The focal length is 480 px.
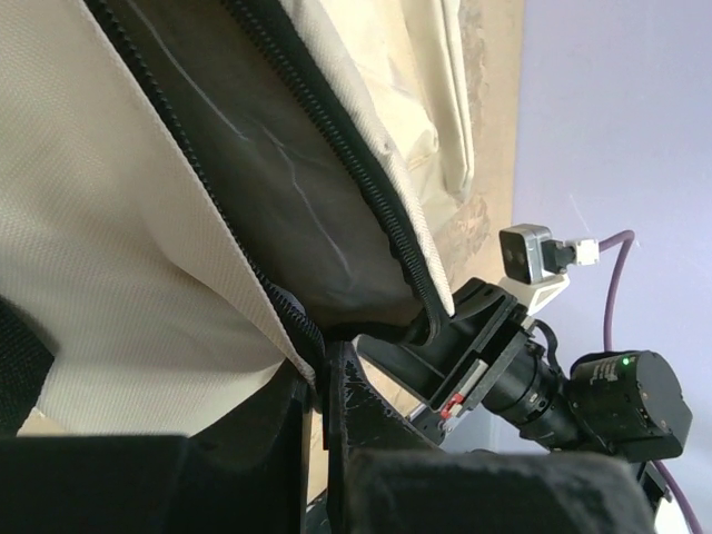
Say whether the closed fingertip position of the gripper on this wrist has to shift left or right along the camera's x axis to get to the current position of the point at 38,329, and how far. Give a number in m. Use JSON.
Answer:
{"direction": "left", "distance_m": 0.098}

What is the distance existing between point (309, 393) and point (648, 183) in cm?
62.4

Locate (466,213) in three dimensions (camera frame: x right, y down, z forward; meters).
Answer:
(0.138, -0.067, 0.599)

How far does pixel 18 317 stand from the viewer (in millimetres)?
155

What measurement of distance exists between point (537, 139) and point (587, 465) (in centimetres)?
69.0

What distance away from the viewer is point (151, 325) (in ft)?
0.523

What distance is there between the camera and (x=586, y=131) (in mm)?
613

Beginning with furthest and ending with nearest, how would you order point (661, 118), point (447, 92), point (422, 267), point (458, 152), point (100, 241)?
point (661, 118) → point (458, 152) → point (447, 92) → point (100, 241) → point (422, 267)

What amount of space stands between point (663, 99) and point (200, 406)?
61.1cm

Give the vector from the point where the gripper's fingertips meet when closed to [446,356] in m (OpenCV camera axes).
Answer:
(0.075, 0.039, 0.201)

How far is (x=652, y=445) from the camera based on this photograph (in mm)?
321

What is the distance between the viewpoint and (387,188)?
114mm

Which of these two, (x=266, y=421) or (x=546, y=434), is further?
(x=546, y=434)

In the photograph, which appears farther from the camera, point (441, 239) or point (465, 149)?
point (441, 239)

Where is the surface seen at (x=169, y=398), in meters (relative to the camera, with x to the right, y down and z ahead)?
(-0.067, 0.047, 0.169)

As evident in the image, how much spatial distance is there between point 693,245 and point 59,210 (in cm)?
66.4

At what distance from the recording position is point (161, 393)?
0.169 meters

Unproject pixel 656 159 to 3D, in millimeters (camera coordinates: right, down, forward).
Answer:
(363, -130, 575)

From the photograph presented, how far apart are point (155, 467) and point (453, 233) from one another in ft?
1.880

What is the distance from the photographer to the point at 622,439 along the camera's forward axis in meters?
0.331

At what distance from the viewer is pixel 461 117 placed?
0.337 m

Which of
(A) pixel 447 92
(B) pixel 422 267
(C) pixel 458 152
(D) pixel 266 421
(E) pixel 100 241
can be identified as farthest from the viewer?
(C) pixel 458 152

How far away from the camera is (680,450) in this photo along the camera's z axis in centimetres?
31.2

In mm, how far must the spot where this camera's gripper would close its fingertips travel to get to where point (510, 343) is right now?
221

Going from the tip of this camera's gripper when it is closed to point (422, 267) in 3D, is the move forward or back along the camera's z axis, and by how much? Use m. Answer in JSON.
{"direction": "back", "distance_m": 0.021}

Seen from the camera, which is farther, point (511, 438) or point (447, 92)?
point (511, 438)

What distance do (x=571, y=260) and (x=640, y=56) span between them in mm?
359
